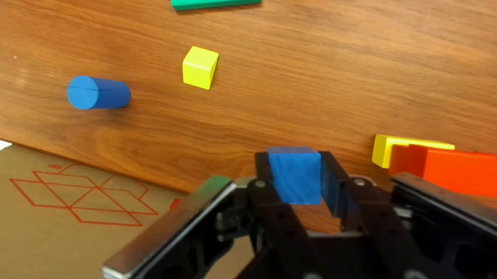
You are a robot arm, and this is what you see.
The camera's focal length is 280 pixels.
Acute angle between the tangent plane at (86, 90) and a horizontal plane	2 deg
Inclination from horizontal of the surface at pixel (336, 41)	0 deg
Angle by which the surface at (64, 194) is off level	76 deg
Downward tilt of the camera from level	82 deg
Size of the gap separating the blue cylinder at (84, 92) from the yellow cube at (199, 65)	0.059m
